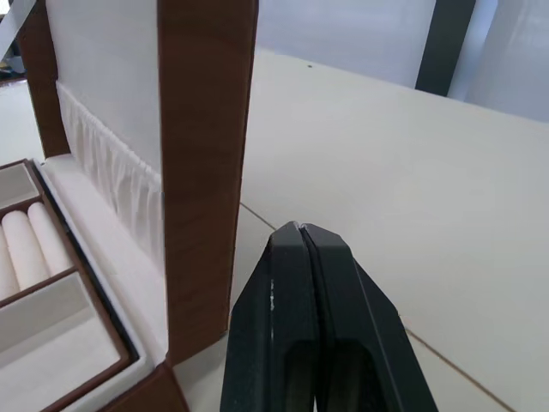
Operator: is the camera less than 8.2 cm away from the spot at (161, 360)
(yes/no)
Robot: No
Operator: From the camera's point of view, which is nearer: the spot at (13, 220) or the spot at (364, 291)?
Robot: The spot at (364, 291)
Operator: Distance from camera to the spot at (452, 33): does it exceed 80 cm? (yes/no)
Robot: No
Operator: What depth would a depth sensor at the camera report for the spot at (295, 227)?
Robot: 9.2 cm
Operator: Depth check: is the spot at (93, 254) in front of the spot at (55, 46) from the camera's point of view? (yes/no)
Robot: Yes
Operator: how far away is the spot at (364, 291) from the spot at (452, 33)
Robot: 65.2 cm
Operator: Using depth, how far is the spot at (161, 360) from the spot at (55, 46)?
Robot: 22.7 cm
